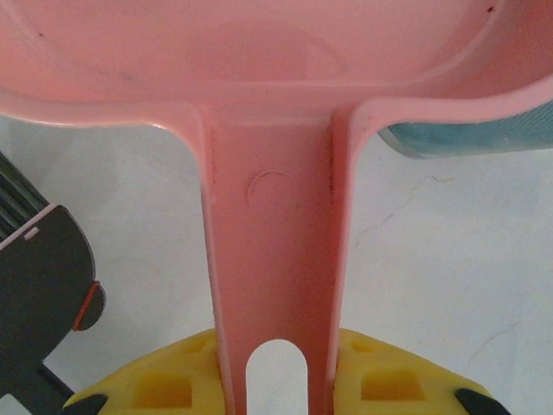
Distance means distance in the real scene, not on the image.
Prompt: How far is the spot at pixel [300, 365] to the spot at pixel [234, 24]? No need to be exact. Don't use digits.
Response: thirty-six centimetres

Prompt: In this image, which is closer: the spot at pixel [12, 181] or the pink dustpan at pixel [253, 42]?
Response: the pink dustpan at pixel [253, 42]

Prompt: I need to know which of the spot at pixel [377, 13] and the spot at pixel [300, 365] is farther from the camera.
Response: the spot at pixel [300, 365]

Prompt: How much farther away does the spot at pixel [282, 401] sit than the spot at pixel [424, 31]? No need to be exact. Don't use digits.
Response: twenty-eight centimetres

Prompt: Estimate the real-world distance between the spot at pixel [424, 31] and the pink dustpan at pixel [253, 42]. No need to be exact. Don't use digits.
Response: four centimetres

Prompt: Determine the distance from the spot at pixel [377, 13] to the spot at pixel [282, 401]. No need to be exact. Don't use digits.
Response: thirty-seven centimetres

